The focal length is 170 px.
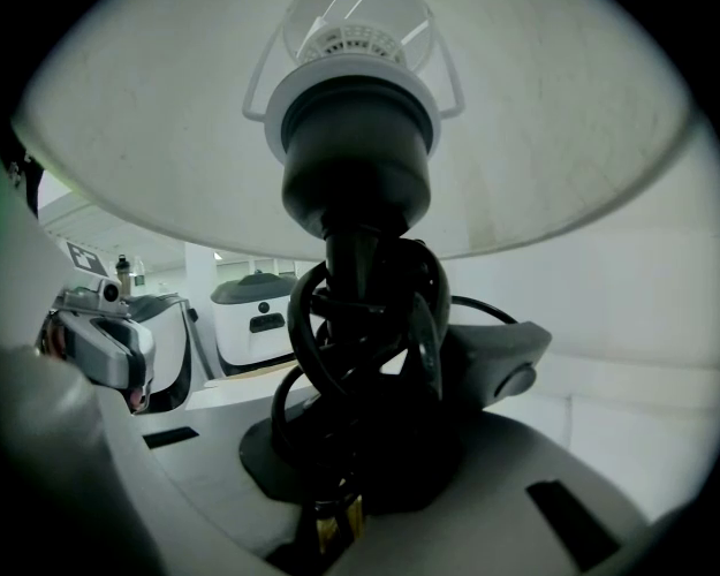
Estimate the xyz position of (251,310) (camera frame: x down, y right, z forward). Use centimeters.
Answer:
(10.4, -50.4, 73.1)

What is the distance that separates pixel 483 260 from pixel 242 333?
915 mm

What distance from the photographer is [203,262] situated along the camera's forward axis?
3.770 ft

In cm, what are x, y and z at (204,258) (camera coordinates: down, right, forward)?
(-24.9, -129.5, 115.8)

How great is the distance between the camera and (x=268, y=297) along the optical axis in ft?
2.566

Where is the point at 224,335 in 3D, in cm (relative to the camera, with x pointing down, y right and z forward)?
(22.2, -63.4, 67.7)

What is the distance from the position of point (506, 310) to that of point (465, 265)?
0.397ft

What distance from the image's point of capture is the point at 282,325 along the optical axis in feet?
2.647

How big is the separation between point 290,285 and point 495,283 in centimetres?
84.7

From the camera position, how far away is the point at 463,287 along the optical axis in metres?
0.342

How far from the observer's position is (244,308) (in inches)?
28.17

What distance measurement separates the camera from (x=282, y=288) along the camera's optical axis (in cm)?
83.1

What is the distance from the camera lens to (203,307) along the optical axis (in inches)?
43.51

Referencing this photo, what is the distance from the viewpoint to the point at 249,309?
72.6cm

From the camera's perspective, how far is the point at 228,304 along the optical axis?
692mm
